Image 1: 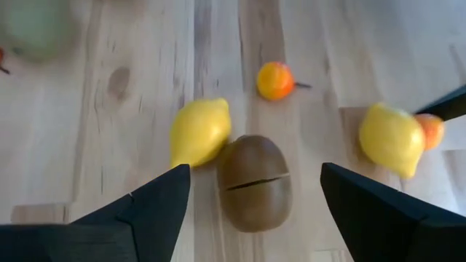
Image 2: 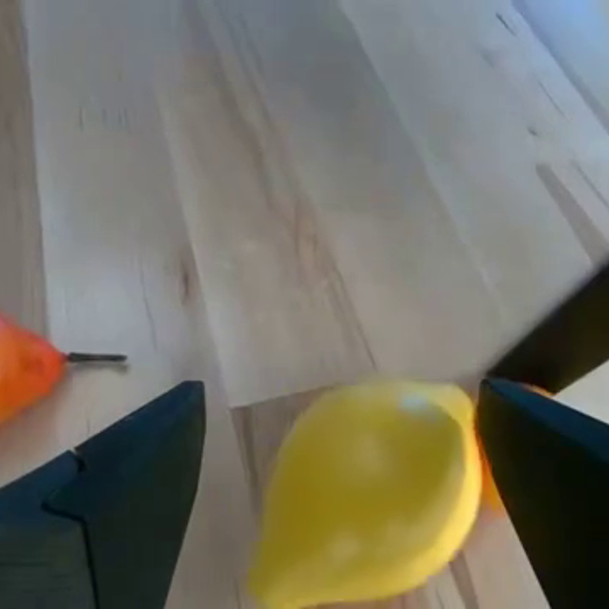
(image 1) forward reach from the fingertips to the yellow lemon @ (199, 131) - 0.056 metres
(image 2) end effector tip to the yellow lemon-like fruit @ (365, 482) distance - 0.018 metres
